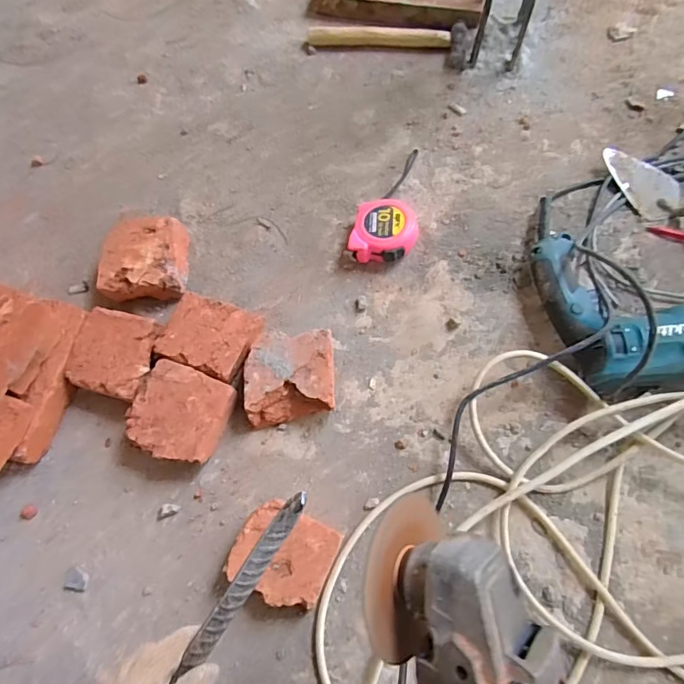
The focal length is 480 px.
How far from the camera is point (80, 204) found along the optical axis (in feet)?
2.312

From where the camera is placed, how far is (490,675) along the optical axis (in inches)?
9.13

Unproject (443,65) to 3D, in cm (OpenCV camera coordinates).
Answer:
(15.8, -43.1, 75.6)

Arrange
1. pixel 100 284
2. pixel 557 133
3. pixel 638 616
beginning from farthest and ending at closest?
pixel 557 133
pixel 100 284
pixel 638 616

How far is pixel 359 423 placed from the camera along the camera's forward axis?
0.598 metres

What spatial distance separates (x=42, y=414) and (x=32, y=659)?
0.852ft

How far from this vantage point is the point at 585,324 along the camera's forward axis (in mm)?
569

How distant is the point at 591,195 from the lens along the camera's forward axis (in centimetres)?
67.1

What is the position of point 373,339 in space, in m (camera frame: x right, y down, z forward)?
(0.041, -0.004, 0.633)

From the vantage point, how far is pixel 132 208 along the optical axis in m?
0.706

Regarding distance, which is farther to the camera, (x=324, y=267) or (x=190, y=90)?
(x=190, y=90)

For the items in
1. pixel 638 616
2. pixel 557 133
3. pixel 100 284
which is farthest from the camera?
pixel 557 133

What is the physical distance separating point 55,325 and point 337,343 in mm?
345

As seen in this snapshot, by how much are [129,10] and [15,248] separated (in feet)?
1.492

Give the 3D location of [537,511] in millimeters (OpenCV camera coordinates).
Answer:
(219, 190, 543)

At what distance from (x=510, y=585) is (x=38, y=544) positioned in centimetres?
54.2

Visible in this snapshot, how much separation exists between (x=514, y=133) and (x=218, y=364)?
1.779 feet

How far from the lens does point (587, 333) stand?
1.855 feet

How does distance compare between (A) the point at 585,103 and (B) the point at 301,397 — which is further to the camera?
(A) the point at 585,103

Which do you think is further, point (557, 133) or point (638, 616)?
point (557, 133)

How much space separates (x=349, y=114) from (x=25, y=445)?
0.625 m

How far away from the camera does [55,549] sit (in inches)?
21.91

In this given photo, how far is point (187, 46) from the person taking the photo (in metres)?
0.784
